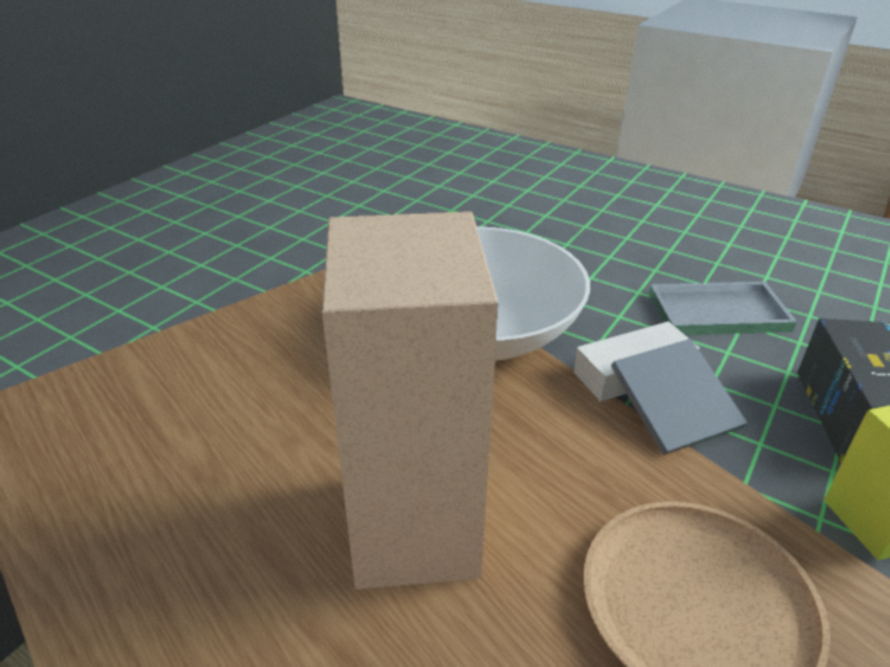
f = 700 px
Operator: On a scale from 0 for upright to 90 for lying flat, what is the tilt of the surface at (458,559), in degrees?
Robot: roughly 0 degrees
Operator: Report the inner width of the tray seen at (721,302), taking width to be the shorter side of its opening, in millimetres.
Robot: roughly 64 mm
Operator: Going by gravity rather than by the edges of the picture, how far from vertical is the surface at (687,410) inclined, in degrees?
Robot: roughly 69 degrees
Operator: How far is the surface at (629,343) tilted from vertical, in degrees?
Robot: roughly 90 degrees
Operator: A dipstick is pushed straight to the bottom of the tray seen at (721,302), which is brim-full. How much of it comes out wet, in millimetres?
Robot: roughly 8 mm
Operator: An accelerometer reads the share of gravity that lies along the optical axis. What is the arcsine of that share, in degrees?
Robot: roughly 36 degrees
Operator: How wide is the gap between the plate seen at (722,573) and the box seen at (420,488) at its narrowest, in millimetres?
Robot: roughly 64 mm
